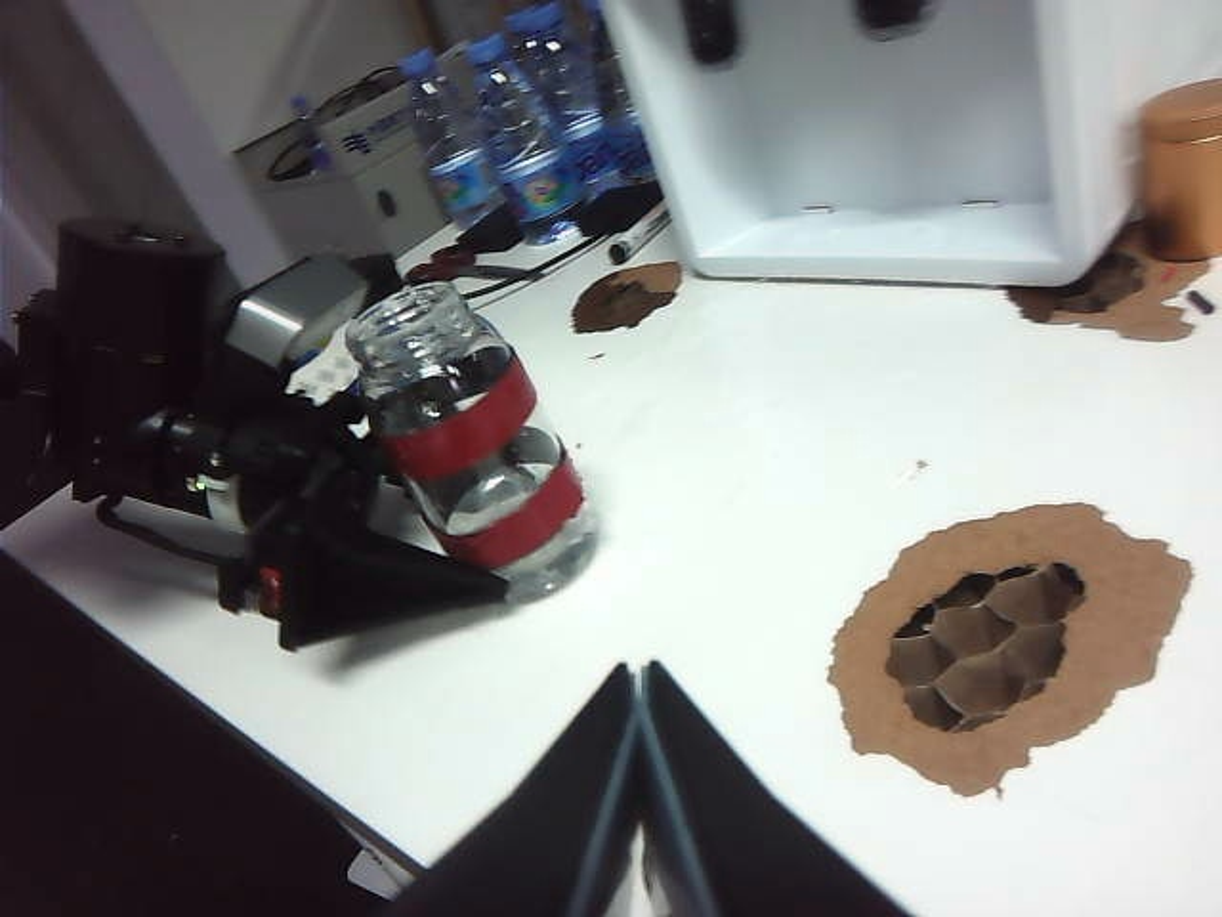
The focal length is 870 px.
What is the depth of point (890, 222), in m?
0.49
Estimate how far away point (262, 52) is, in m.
2.35
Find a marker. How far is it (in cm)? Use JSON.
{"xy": [652, 224], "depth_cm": 67.3}
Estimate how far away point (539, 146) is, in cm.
73.3
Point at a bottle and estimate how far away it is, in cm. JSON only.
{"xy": [451, 405], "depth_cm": 31.4}
